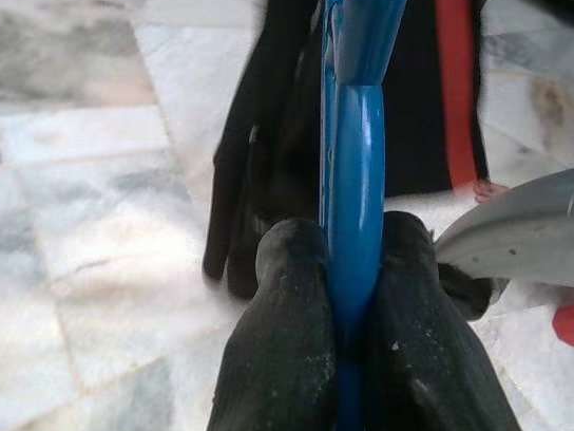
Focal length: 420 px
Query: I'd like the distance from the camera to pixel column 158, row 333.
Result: About 72.0 cm from the camera.
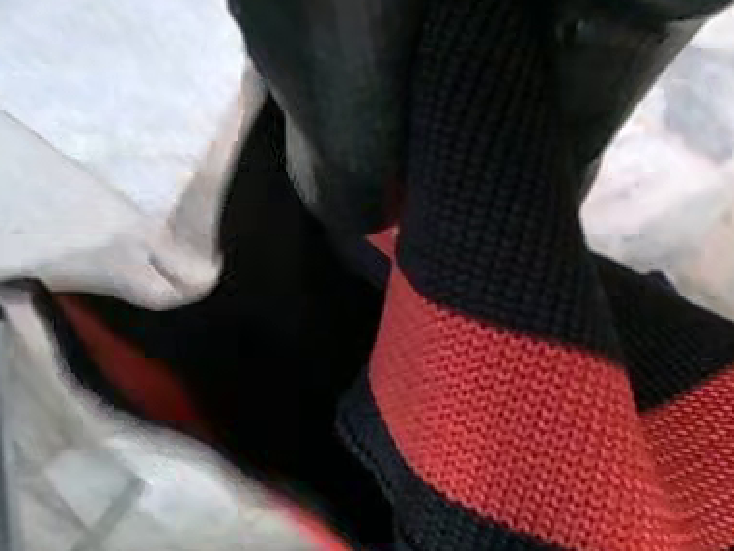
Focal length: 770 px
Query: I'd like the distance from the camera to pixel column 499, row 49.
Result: About 5.6 cm from the camera.
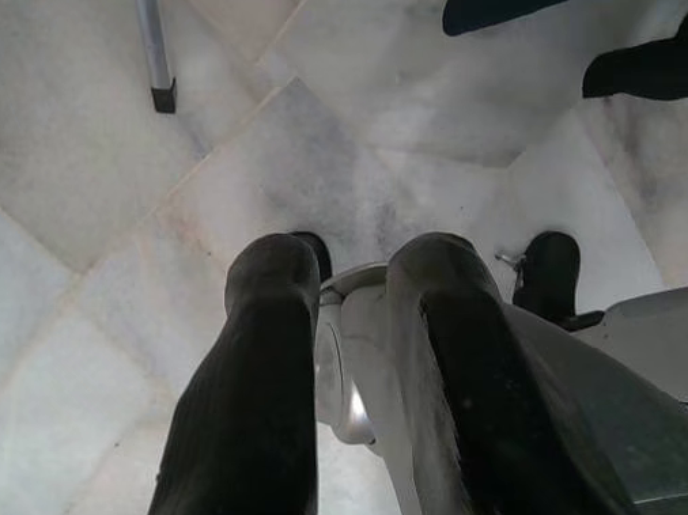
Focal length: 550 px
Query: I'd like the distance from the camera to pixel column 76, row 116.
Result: About 55.6 cm from the camera.
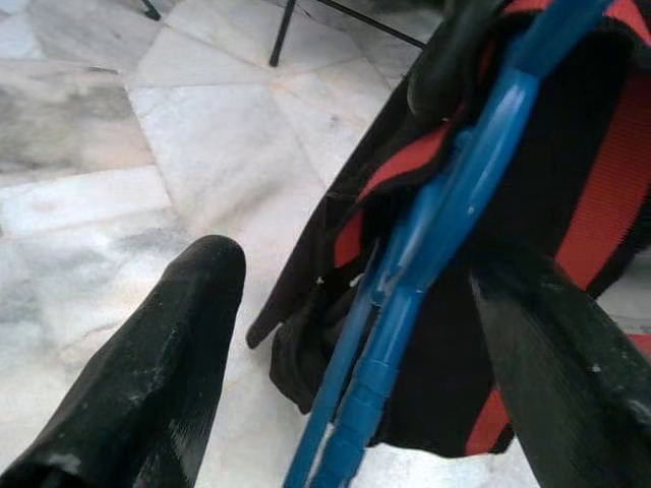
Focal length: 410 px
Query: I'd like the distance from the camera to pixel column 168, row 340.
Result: About 6.1 cm from the camera.
